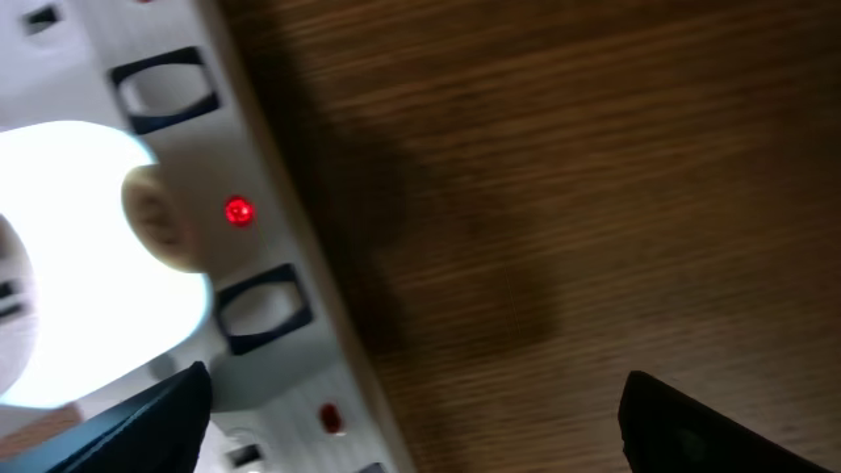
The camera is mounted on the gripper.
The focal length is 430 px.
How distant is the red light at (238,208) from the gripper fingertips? Approx. 2.3 inches.
